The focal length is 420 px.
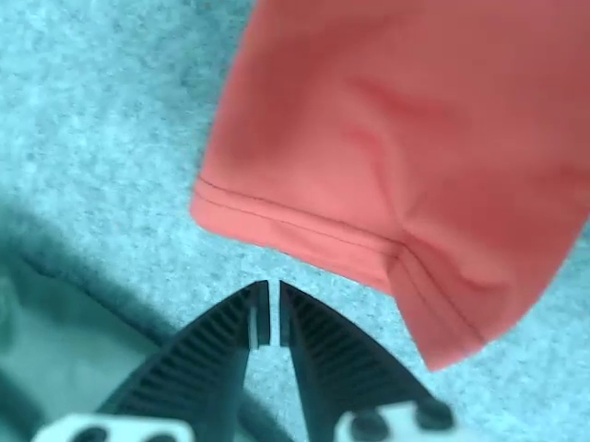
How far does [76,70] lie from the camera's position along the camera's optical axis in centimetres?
18.1

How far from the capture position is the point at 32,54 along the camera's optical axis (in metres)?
0.182

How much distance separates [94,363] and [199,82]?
0.133m

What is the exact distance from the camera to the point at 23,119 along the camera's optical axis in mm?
192

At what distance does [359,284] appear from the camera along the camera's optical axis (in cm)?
19.1

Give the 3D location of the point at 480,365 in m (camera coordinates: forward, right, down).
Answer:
(0.195, 0.087, 0.067)

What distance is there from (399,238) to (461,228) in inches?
0.90

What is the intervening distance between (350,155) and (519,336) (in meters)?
0.114

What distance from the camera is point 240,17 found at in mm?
164

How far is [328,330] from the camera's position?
0.106 metres

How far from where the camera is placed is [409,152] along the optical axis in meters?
0.158

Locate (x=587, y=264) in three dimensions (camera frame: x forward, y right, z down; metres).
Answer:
(0.173, 0.122, 0.018)

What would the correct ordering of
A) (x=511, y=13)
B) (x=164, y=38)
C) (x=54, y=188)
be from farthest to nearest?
1. (x=54, y=188)
2. (x=164, y=38)
3. (x=511, y=13)

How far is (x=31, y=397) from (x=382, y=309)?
16.4 centimetres

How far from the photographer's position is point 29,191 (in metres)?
0.203

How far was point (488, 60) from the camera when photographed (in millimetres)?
148

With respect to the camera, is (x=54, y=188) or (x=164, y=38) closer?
(x=164, y=38)

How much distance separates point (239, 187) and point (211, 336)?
0.081 m

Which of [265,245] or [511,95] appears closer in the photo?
[511,95]

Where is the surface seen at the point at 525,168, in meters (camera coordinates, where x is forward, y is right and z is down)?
(0.153, 0.085, -0.019)

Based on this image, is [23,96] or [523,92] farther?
[23,96]

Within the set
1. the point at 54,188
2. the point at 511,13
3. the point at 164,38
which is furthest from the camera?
the point at 54,188

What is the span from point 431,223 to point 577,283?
0.245 ft
